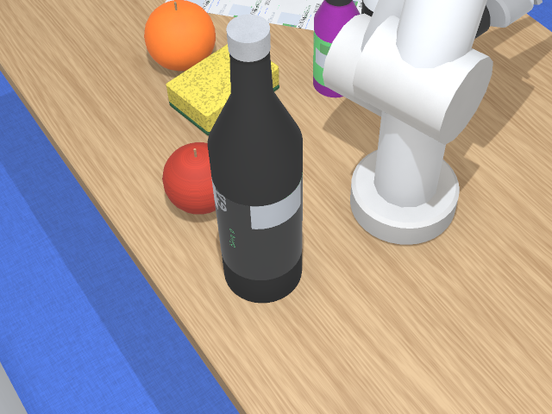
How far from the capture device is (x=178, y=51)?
3.051ft

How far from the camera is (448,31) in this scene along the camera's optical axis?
2.128 ft

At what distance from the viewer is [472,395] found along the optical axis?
724mm

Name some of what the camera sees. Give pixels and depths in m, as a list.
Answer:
- bottle [257, 172]: 0.636 m

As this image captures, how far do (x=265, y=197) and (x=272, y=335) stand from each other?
164mm

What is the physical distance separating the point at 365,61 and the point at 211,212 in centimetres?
24.6

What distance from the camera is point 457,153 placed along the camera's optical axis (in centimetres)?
89.4

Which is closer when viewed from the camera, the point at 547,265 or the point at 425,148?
the point at 425,148

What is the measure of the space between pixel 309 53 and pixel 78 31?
28.9 centimetres

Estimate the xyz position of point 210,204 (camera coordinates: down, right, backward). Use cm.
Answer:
(-0.2, -6.4, -81.6)

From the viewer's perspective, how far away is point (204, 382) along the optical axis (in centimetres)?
143.3

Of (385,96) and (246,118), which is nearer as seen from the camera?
(246,118)

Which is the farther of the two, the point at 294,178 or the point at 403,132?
the point at 403,132

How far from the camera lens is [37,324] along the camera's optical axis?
151.0cm

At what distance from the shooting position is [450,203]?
0.809 m

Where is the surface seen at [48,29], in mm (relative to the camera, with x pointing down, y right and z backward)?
(-220, -283, -1032)

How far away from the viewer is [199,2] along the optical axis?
1.058 metres

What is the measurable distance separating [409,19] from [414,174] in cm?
16.2
